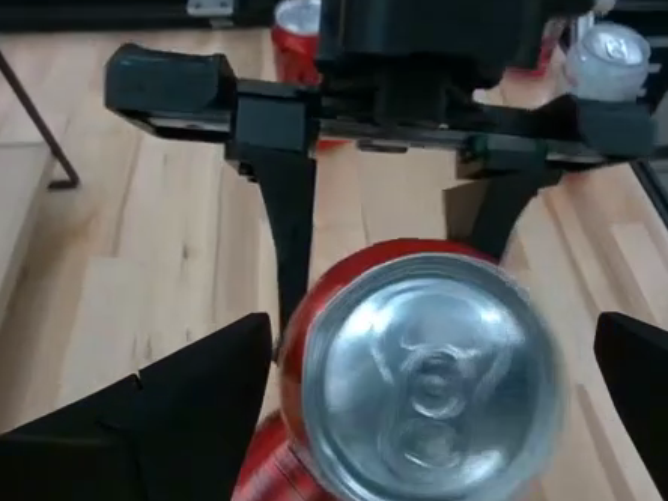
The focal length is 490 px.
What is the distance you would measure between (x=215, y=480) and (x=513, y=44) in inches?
4.49

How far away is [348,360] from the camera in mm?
98

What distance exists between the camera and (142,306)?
1.239 ft

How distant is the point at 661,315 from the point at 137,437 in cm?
41.0

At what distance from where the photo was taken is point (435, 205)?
1.415 ft

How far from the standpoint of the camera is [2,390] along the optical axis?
0.342 meters

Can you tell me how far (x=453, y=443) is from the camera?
0.095 m

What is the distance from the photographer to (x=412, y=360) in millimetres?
97

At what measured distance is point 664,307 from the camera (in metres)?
0.361

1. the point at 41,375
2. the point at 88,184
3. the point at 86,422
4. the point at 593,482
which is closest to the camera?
the point at 86,422

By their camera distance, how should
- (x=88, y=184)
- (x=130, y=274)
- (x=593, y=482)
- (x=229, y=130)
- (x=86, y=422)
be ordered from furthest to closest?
(x=88, y=184)
(x=130, y=274)
(x=593, y=482)
(x=229, y=130)
(x=86, y=422)

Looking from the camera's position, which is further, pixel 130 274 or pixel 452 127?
pixel 130 274

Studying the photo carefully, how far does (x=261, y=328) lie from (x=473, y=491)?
0.175 ft

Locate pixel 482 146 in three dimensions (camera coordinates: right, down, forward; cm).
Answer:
(5.3, -3.7, 17.0)

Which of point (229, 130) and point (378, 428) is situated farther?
point (229, 130)

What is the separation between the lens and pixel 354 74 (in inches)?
6.46

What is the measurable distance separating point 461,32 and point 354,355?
0.265 ft

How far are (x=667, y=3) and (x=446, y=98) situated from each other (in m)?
0.680

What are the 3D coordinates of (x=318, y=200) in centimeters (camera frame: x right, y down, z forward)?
(-1.3, -4.4, 43.6)

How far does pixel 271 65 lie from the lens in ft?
1.807

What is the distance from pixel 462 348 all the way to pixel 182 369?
0.174 feet

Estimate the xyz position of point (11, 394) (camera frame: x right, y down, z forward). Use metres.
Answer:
(-0.208, 0.094, 0.339)

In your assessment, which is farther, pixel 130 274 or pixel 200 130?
pixel 130 274
